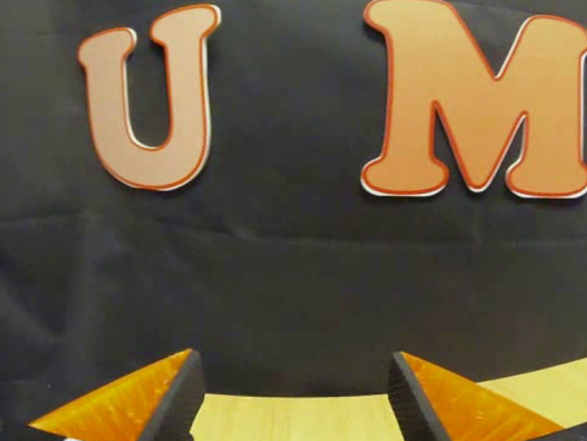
> Work out how far the surface at column 450, row 326 is from the camera's viewpoint.
56.3 centimetres.
> Camera-wise, the surface at column 146, row 298 or the surface at column 519, row 246, which is closer?
The surface at column 519, row 246.
> How far apart are the surface at column 450, row 326 and the surface at column 453, row 361 in real space, point to point?
8.2 centimetres.
> Checking: how far is the surface at column 583, row 344 from my camera right now?
57.5 centimetres.
> Nearer to camera: the surface at column 453, row 361, or the surface at column 399, row 31?
The surface at column 399, row 31.
> Let me know the depth of the surface at column 267, row 47.
51.2 centimetres.
> What's the straight distance from the surface at column 399, row 31 over to the surface at column 519, row 246?
40.3 centimetres.
